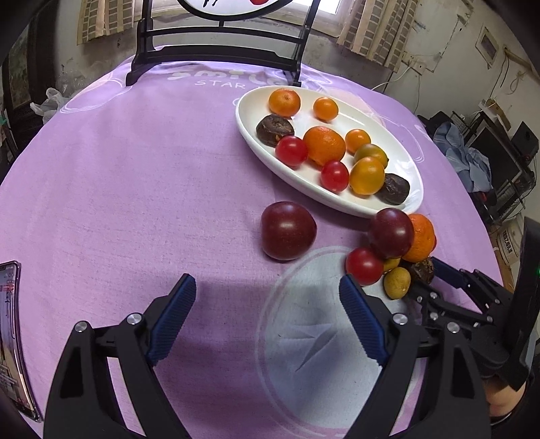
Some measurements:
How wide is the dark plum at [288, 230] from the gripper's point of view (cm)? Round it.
4 centimeters

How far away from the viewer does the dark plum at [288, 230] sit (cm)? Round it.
13 centimeters

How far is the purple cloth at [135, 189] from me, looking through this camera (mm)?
156 millimeters

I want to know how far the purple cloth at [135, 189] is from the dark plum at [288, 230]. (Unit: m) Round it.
0.14 meters

